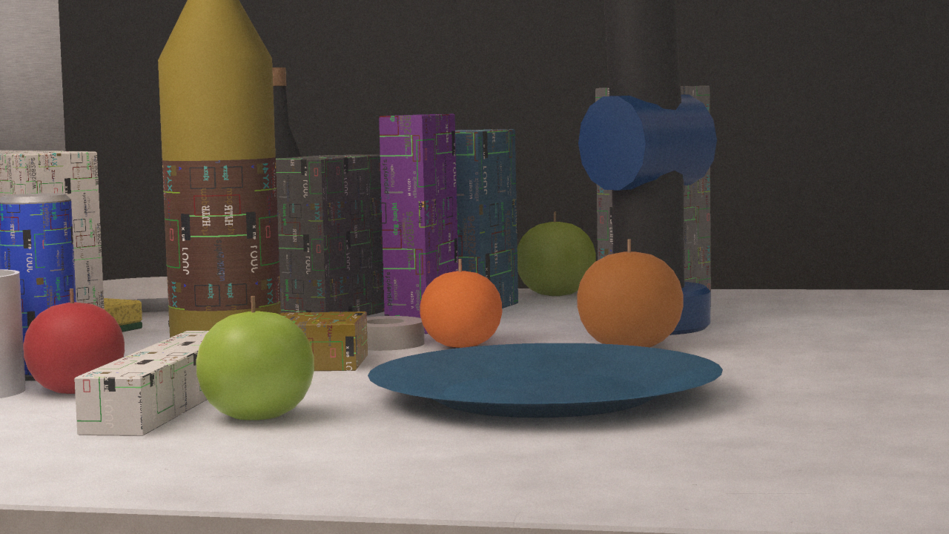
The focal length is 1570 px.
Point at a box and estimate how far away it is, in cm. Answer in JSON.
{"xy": [140, 389], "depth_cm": 93.5}
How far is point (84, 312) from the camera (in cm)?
106.8
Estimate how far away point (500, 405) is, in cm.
94.3
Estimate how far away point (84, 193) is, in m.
1.247
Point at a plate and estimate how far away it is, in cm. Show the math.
Location: (545, 377)
Edges: (370, 380), (714, 380)
Size in the image = 714 − 370 = 344 px
Real size ≈ 22.0 cm
Distance = focal length × real size / size in the image = 1570 × 22.0 / 344 = 100.4 cm
